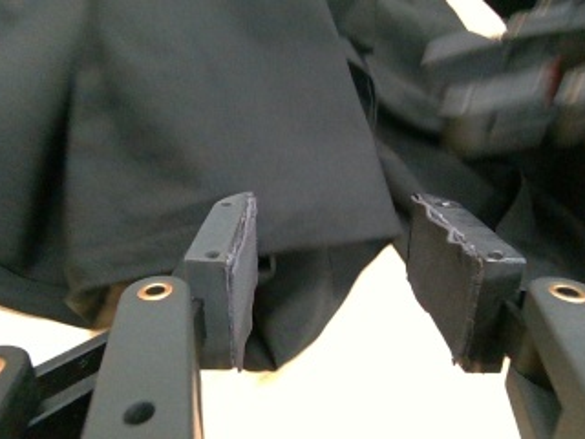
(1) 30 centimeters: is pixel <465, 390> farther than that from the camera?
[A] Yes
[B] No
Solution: [B]
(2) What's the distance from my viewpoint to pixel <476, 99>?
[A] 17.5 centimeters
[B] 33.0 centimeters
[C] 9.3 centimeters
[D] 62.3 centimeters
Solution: [A]
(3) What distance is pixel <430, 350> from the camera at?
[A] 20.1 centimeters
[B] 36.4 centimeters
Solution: [A]
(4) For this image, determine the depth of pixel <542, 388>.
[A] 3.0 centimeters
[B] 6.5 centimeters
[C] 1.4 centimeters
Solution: [B]
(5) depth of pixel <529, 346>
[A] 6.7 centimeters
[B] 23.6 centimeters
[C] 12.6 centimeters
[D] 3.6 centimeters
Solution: [A]
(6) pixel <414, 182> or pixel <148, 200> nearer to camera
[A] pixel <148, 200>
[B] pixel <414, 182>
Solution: [A]
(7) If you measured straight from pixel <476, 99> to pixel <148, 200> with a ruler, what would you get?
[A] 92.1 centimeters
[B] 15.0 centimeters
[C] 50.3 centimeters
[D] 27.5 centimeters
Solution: [B]
